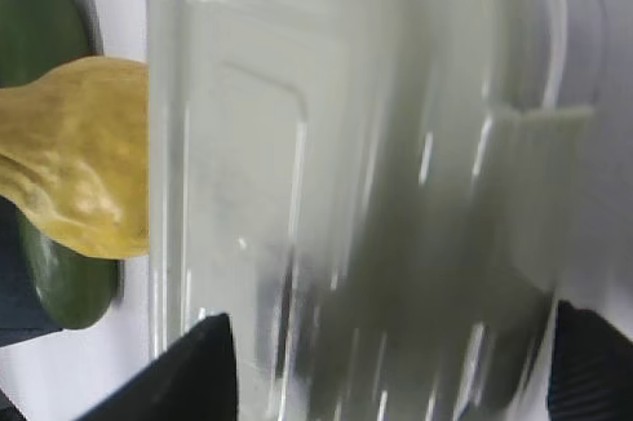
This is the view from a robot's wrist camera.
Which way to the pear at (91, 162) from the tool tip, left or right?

Confirmed: left.

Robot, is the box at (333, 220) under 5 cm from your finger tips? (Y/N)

Y

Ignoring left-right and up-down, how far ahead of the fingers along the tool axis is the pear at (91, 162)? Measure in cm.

Still 10.5 cm.

